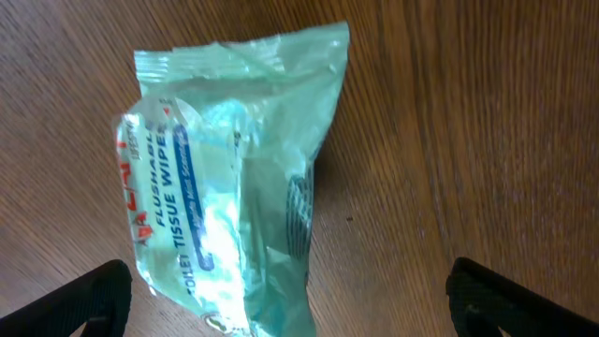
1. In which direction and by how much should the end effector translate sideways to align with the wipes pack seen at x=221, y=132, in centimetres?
1.9 left
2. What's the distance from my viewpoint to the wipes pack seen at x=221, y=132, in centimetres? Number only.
7.6
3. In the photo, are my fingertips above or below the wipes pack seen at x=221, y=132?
below
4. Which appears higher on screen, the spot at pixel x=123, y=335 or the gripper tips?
the gripper tips
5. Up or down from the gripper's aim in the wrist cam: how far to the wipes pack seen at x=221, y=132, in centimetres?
4.7 up
